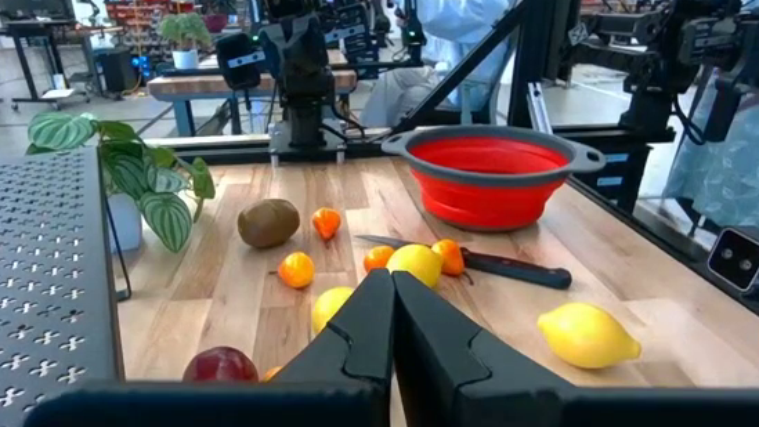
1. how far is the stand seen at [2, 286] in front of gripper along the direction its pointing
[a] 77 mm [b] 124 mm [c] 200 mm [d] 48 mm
d
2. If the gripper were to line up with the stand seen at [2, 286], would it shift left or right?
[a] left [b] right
a
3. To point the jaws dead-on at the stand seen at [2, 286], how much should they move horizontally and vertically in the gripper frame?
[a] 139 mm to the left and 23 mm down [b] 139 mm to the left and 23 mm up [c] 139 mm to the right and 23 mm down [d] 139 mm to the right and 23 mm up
a
